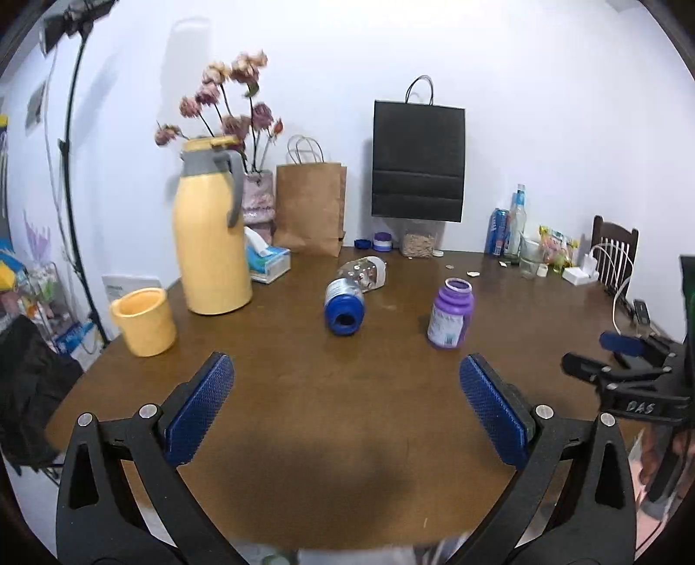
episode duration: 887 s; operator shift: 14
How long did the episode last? The episode lasted 887 s.
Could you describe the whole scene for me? A brown table stands against a white wall, with bottles, a yellow jug, a cup, flowers and other small items on it. Two black gripper fingers with blue textured pads reach in from the bottom, and part of another robotic device is visible on the right. A floor-standing pole rises on the left, and a dark chair back shows behind the table on the right.
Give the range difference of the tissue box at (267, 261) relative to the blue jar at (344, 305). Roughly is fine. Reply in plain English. Around 17 cm deeper.
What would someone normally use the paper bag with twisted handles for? It is normally used for carrying shopping or other items.
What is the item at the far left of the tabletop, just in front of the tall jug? It is a yellow cup.
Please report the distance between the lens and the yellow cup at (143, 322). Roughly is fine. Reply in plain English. Depth: 30 cm.
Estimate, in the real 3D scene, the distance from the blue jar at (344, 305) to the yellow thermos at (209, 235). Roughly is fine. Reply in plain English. I get 24 cm.
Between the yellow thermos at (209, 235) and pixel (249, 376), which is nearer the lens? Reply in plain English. The nearer one is pixel (249, 376).
